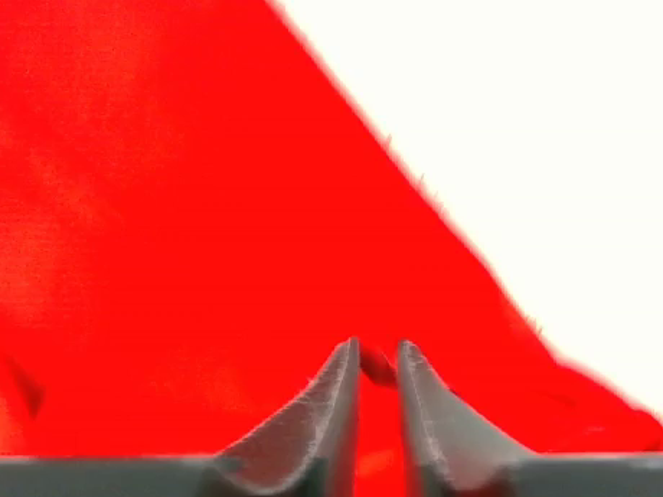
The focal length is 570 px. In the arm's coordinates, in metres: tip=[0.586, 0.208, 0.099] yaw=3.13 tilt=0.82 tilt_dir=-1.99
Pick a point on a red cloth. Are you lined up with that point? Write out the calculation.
Red cloth: pixel (166, 215)
Spot straight below the gripper: (295, 305)
Error right in the image: about -0.047 m
Error up in the image: about 0.036 m
Image right, in the arm's axes = (cos(yaw), sin(yaw)) = (cos(3.13), sin(3.13)) = (-1.000, 0.012)
Image up, in the arm's axes = (-sin(yaw), cos(yaw)) = (-0.012, -1.000)
Move = error right * image right + error up * image up = -0.047 * (-1.000, 0.012) + 0.036 * (-0.012, -1.000) = (0.047, -0.037) m
Target = tip + move = (0.586, 0.208) + (0.047, -0.037) = (0.633, 0.171) m
Distance to move = sqrt(0.047^2 + (-0.037)^2) = 0.060 m
Lined up (within 0.02 m)? 0.060 >= 0.02, so no
